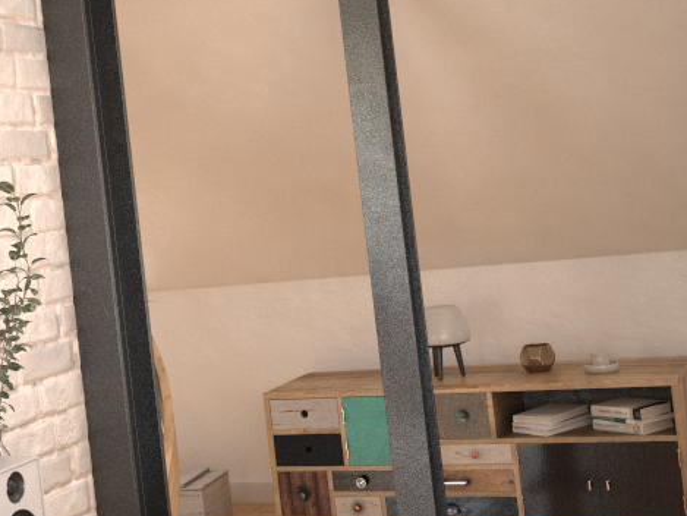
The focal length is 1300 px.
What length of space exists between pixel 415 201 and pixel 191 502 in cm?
175

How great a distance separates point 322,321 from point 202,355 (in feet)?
2.24

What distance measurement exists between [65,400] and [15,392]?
0.56 ft

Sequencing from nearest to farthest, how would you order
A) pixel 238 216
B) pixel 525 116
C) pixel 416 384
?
pixel 416 384 → pixel 525 116 → pixel 238 216

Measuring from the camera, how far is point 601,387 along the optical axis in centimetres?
533

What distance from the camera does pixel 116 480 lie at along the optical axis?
2.62 meters

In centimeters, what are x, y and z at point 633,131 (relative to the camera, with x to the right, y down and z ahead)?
(111, -49, 515)

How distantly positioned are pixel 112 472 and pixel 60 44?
0.88 meters

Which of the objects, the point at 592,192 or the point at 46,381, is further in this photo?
the point at 592,192

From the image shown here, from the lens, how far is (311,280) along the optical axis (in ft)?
20.8

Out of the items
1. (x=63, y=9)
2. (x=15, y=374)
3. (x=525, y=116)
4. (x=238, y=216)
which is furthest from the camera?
(x=238, y=216)

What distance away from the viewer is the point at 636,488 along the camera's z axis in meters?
5.32

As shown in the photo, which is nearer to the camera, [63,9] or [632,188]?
[63,9]

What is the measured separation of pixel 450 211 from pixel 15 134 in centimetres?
345

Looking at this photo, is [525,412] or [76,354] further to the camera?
[525,412]

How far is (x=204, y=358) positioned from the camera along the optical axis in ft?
21.6

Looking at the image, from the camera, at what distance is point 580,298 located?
19.4ft

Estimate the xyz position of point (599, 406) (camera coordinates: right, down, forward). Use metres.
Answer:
(1.02, 0.59, 5.44)

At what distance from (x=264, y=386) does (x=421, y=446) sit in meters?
2.16

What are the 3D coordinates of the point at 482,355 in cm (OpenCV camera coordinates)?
(63, 44, 609)

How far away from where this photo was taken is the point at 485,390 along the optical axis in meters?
5.49

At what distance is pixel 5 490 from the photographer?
1.92m

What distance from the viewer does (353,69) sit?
438cm
